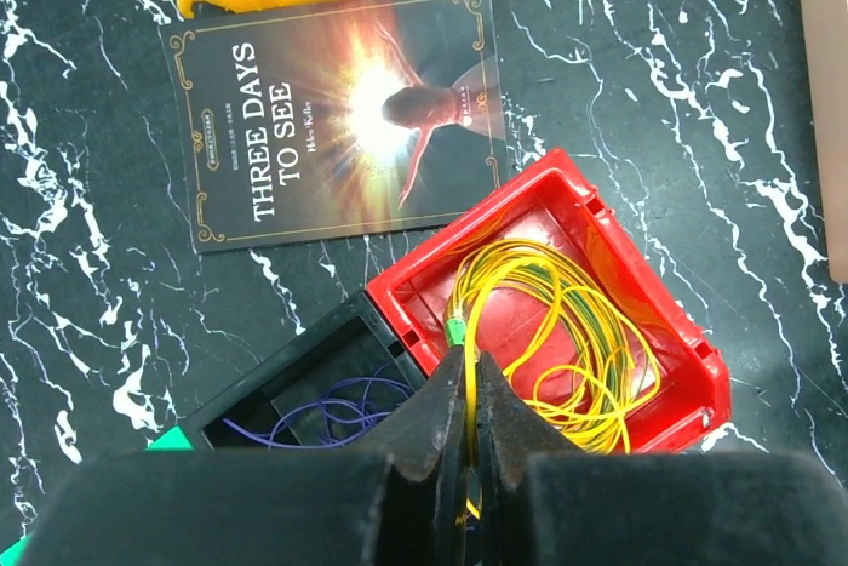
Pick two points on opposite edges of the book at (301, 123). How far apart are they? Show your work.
Physical span ≈ 20.7 cm
Opposite edges: (183, 137), (500, 100)
Span in pixels = √((500 − 183)² + (137 − 100)²) = 319 px
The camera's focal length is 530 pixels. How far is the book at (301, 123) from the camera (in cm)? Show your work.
Depth = focal length × physical span ÷ span in pixels = 530 × 20.7 ÷ 319 = 34.4 cm
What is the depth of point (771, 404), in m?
0.33
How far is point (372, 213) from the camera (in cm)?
33.3
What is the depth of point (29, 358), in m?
0.35
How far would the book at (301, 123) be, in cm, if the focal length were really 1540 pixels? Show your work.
Depth = focal length × physical span ÷ span in pixels = 1540 × 20.7 ÷ 319 = 99.9 cm
